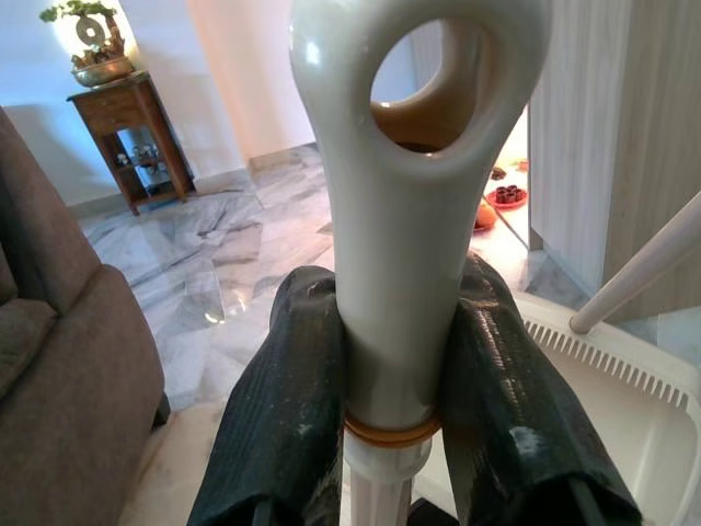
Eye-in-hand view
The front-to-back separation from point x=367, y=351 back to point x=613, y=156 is 0.813 m.
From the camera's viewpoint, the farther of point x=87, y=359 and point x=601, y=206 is point x=601, y=206.
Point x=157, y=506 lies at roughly 0.971 m from the camera.
